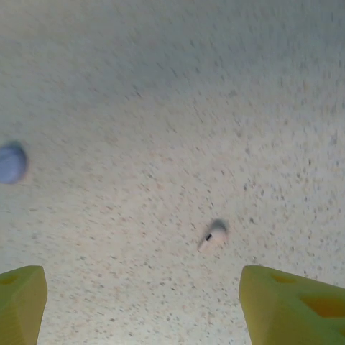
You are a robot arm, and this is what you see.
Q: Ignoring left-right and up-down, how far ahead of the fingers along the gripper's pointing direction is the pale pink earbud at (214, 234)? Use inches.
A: about 5.8 in
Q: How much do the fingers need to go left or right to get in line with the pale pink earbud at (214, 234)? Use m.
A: 0.071 m right
